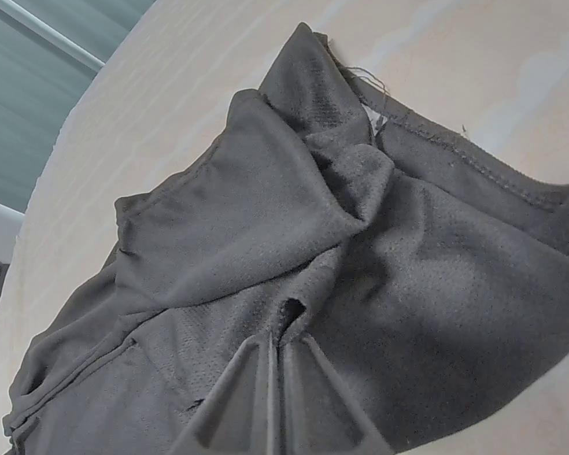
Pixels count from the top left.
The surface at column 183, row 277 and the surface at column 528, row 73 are 18.6 cm apart.
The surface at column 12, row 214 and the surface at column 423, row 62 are 280.9 cm apart.
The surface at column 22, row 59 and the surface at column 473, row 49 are 196.9 cm apart.
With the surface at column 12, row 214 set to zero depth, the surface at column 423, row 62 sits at -172.1 cm.
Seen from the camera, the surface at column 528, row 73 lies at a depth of 9.1 cm.
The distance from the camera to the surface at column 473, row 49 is 11.0 cm.
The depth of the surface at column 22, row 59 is 110.2 cm.
